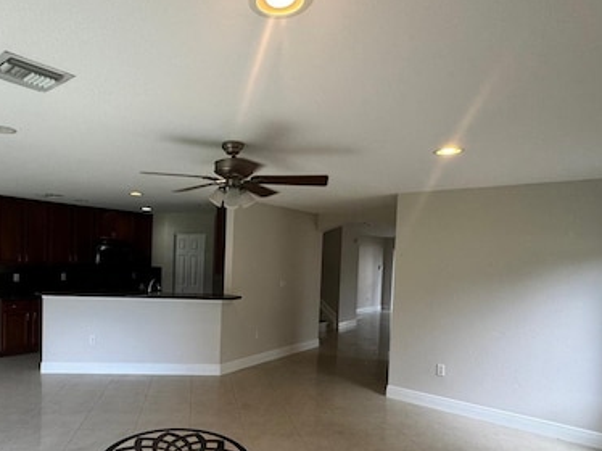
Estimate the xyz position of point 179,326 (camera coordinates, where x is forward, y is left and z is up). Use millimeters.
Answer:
(4855, 1547, -1276)

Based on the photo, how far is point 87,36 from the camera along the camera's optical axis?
4.70 ft

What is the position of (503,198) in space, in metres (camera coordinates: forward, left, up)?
(4.37, -1.81, 0.20)

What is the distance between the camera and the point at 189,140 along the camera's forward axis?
2.73 m

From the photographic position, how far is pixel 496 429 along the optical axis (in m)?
4.02

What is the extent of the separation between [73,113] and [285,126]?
3.93 feet

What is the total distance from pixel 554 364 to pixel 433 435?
1.23 m

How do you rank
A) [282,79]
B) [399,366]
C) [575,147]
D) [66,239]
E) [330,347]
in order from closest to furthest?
[282,79] → [575,147] → [399,366] → [66,239] → [330,347]

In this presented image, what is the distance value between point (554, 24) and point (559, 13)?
0.06m

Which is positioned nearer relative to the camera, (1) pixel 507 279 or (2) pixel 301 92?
(2) pixel 301 92

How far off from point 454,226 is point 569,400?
181 centimetres

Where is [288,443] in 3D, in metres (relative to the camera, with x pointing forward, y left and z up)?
(3.19, 0.12, -1.78)

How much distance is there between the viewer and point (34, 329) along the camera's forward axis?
5.30m

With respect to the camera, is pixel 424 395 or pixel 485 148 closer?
pixel 485 148

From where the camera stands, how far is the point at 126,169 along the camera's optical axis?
3.60 metres

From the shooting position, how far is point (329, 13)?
55.8 inches

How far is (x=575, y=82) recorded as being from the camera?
6.60 ft

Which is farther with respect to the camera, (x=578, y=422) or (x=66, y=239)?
(x=66, y=239)

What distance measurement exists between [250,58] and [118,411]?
3328mm

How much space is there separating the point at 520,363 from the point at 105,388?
4.13 m

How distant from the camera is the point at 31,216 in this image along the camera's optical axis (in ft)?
18.5

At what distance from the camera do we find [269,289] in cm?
596

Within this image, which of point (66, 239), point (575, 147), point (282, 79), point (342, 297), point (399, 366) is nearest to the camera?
point (282, 79)
